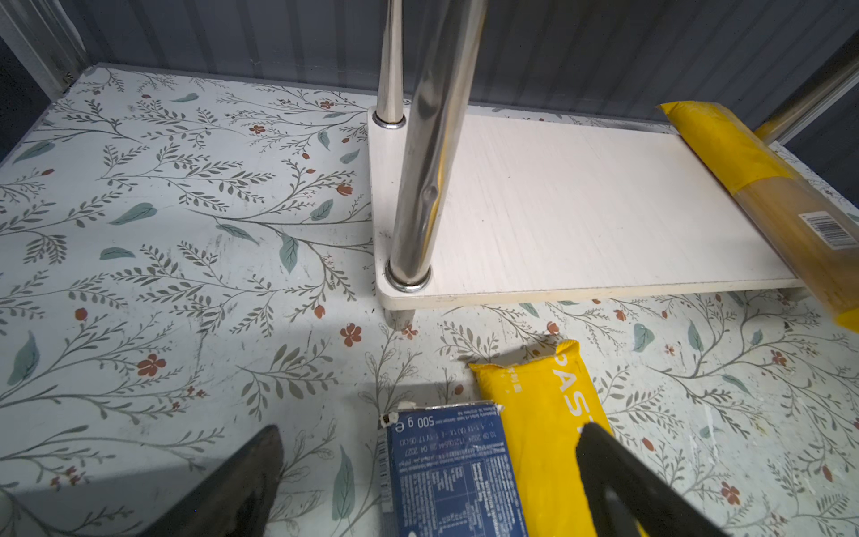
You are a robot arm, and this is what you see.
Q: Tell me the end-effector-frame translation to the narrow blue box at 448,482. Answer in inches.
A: 0.4 inches to the right / 3.3 inches down / 1.4 inches forward.
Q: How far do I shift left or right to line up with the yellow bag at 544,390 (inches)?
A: 3.1 inches to the right.
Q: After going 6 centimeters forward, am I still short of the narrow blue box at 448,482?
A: No.
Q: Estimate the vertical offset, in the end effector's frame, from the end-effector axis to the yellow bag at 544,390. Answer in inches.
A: 2.9 inches down.
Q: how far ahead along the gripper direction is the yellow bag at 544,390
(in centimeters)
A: 8.6 centimeters.
